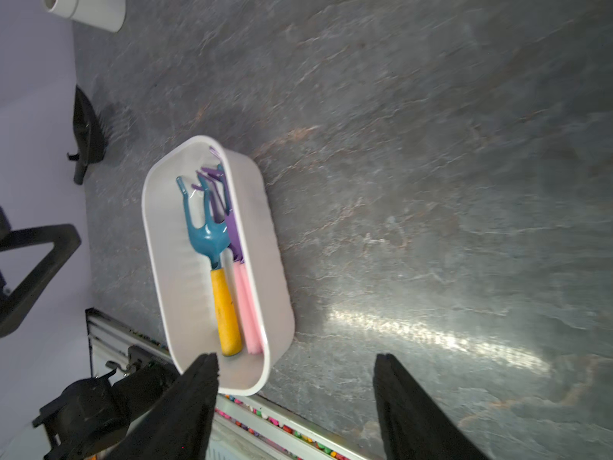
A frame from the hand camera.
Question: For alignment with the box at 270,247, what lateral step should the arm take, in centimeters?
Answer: Left: 2.6 cm

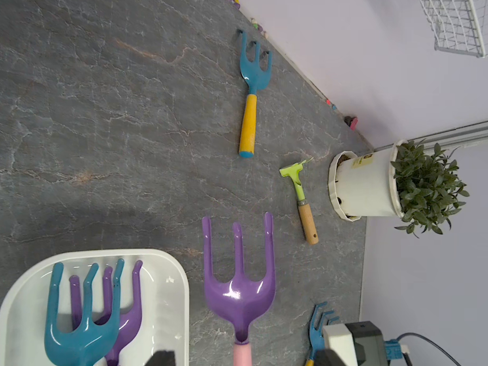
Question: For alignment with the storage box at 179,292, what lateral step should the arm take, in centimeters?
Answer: Left: 6.9 cm

